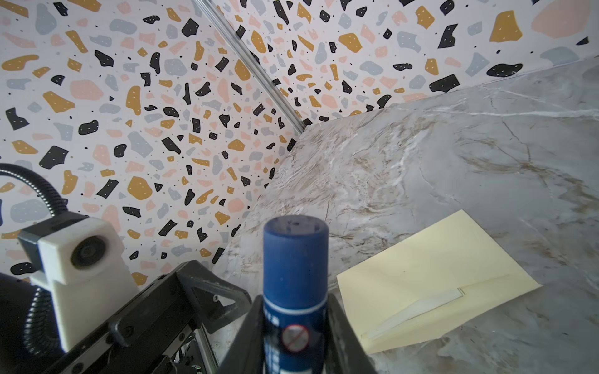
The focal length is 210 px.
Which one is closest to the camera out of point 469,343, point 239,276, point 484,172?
point 469,343

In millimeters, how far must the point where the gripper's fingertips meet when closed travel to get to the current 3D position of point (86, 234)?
142

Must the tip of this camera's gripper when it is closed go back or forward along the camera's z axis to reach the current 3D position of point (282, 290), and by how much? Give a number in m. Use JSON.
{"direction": "back", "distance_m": 0.027}

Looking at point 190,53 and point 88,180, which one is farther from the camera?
point 190,53

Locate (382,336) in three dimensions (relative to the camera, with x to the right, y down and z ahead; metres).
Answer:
(0.117, 0.188, 0.280)

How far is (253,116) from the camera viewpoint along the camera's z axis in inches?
31.91

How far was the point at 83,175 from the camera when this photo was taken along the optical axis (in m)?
0.555

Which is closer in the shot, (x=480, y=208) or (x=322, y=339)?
(x=322, y=339)

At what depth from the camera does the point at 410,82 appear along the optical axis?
0.533 meters

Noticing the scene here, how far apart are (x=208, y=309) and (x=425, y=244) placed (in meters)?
0.299

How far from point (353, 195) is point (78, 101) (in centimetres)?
72.9

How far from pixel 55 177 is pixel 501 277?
35.08 inches

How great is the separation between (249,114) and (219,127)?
0.125 metres

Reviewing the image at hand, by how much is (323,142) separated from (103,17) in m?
0.685

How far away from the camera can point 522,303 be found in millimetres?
219

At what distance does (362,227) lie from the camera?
1.318ft

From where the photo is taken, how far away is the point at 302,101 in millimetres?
806

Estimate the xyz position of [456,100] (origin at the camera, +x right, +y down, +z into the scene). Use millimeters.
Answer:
(340, -166, 440)

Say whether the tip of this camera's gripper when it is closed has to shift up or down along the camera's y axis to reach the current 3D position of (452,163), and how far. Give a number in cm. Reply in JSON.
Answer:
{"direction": "up", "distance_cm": 8.5}

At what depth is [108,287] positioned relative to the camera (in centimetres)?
15.8

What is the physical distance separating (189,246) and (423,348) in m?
0.680

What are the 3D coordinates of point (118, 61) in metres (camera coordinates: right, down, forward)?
(-0.489, -0.323, 0.584)

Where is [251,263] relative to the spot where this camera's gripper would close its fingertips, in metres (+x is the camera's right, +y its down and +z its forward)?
(-0.114, 0.145, 0.467)

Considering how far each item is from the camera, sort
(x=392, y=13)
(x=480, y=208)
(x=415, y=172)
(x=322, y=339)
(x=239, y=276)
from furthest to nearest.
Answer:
(x=239, y=276)
(x=392, y=13)
(x=415, y=172)
(x=480, y=208)
(x=322, y=339)

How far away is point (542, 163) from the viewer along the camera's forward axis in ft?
0.919

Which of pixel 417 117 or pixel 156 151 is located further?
pixel 156 151

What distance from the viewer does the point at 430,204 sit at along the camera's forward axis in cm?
34.5
